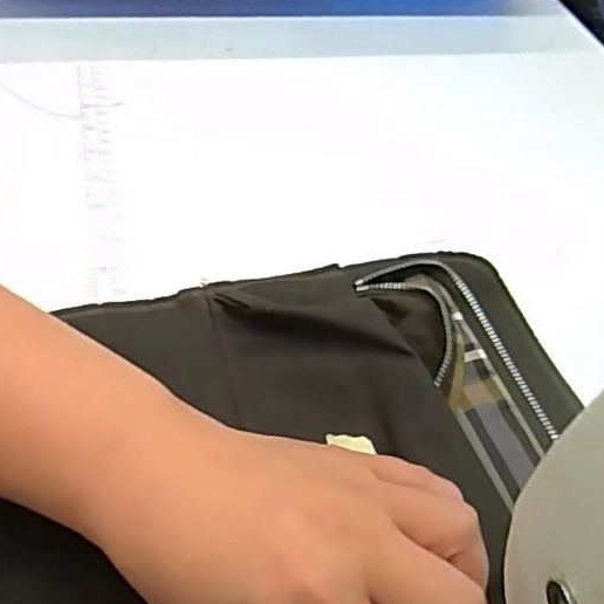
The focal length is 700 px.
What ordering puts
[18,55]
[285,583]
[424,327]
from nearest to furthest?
[285,583], [424,327], [18,55]

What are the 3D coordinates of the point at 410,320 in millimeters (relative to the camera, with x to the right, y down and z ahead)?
(56, 9, 358)

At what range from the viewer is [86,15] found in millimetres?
559

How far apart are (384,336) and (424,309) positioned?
3.4cm

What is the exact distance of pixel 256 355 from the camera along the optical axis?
0.343 meters

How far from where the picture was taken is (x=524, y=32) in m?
0.618

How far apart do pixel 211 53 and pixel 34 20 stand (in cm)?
13.7

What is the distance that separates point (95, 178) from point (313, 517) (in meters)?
0.274

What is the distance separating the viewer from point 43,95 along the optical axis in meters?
0.502

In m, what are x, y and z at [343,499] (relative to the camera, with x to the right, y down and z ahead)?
(0.015, 0.068, 0.243)

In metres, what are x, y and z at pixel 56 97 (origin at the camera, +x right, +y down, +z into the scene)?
(-0.173, -0.145, 0.504)

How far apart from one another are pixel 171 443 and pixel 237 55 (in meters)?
0.373

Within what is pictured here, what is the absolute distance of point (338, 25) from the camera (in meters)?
0.588

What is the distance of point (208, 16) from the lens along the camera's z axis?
577mm

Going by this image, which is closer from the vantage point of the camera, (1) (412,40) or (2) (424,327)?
(2) (424,327)

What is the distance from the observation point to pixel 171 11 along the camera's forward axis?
57.7cm

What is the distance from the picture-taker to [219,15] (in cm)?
57.9

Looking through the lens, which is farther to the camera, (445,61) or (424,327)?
(445,61)

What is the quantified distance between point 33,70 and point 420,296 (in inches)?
12.98

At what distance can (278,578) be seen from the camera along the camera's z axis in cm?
22.0

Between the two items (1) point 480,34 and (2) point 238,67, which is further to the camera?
(1) point 480,34

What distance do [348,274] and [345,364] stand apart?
0.070 metres

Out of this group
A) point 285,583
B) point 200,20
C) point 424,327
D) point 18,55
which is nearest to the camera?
point 285,583
